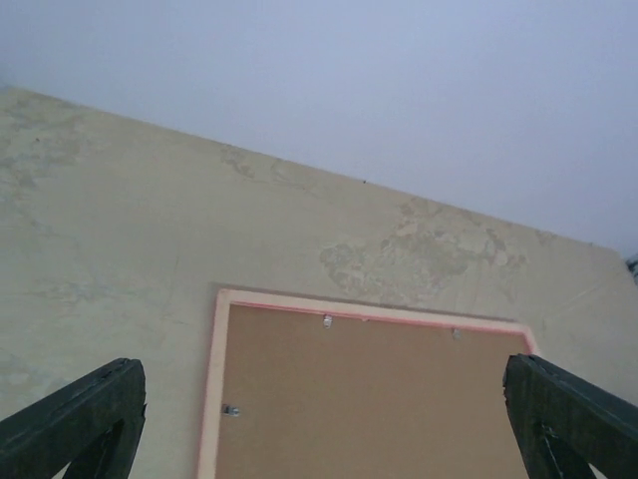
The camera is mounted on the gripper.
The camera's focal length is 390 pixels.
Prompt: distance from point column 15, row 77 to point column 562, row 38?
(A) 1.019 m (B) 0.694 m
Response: B

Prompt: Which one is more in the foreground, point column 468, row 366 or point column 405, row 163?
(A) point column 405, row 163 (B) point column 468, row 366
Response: B

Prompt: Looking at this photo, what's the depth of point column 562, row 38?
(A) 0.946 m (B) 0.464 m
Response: B

